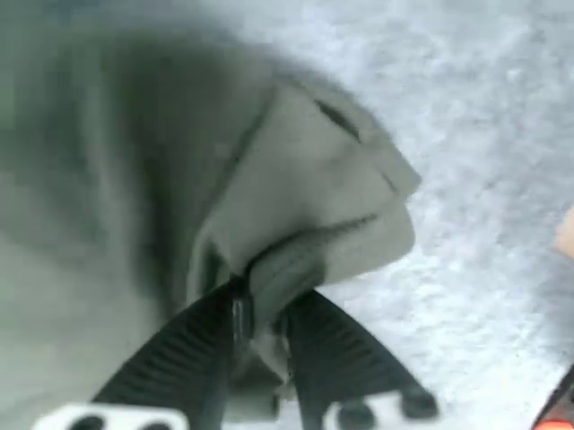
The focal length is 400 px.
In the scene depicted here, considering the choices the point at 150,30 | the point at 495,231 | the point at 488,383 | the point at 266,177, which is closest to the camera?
the point at 150,30

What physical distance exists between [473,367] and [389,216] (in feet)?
0.342

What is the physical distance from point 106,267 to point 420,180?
9.6 cm

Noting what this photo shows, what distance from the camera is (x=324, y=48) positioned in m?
0.096

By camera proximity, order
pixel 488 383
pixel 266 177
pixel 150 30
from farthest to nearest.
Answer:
pixel 488 383
pixel 266 177
pixel 150 30

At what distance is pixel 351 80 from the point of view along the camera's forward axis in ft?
0.330

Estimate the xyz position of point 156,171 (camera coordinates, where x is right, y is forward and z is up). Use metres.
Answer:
(-0.034, 0.106, 0.012)

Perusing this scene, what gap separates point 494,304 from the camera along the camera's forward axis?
0.157 m

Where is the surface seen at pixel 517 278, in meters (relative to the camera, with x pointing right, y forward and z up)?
(0.086, 0.150, -0.023)

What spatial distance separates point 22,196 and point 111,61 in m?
0.045

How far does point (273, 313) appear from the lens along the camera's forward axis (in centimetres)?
12.2

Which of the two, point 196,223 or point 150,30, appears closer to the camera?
point 150,30

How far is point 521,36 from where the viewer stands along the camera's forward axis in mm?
98

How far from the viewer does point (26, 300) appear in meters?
0.124

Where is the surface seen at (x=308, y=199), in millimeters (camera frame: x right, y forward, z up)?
(7, 113, 5)

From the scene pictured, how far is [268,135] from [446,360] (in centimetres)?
13.2

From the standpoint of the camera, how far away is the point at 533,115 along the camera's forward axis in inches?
4.38

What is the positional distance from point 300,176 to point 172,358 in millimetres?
55

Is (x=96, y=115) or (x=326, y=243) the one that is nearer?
(x=96, y=115)

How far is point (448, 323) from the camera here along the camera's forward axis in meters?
0.161

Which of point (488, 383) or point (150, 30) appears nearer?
point (150, 30)

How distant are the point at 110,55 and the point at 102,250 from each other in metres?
0.056

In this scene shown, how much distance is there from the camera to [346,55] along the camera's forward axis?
9.7 cm
